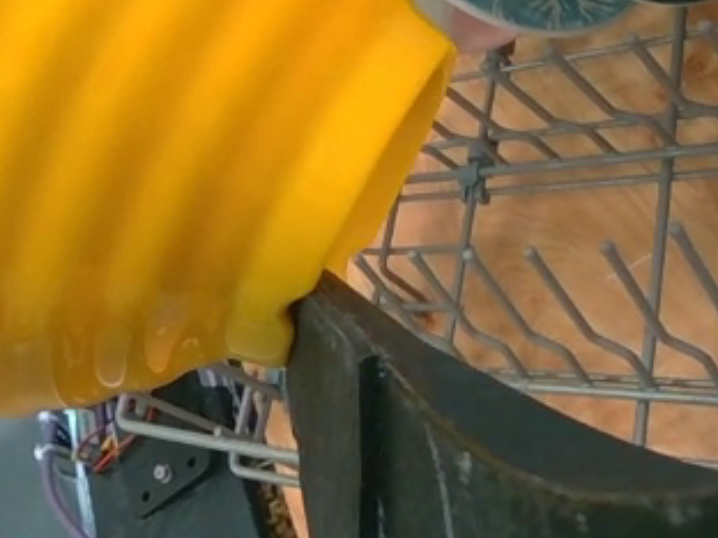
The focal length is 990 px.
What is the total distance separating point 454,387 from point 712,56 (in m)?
0.438

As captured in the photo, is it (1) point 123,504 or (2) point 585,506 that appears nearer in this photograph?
(2) point 585,506

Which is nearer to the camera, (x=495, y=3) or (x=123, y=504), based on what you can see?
(x=495, y=3)

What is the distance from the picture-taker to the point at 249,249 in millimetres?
132

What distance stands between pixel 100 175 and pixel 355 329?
34 mm

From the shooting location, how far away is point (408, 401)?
93 mm

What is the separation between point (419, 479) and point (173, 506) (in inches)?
20.93

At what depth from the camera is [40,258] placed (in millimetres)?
115

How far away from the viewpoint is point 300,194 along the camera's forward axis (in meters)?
0.131

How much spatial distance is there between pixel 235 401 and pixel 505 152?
0.208 m

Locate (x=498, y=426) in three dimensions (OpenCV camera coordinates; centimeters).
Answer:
(1.1, 1.3, 8.9)

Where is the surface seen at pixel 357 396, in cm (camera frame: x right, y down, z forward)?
(-0.1, 1.2, 10.3)

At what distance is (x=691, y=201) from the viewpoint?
1.566 feet

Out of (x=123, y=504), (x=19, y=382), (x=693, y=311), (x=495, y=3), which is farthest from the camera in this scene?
(x=123, y=504)

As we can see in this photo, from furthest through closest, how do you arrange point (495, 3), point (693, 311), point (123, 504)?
point (123, 504), point (693, 311), point (495, 3)

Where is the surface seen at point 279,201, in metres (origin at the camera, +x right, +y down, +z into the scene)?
(-0.010, -0.009, 0.130)

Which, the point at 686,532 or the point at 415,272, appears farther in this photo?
the point at 415,272

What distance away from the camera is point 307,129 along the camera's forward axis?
129 mm

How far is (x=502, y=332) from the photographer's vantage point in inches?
20.07

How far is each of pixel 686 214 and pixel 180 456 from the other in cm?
30.6

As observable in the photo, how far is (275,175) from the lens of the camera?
128mm

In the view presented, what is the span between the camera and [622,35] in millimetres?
526

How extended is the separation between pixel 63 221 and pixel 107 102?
0.051ft
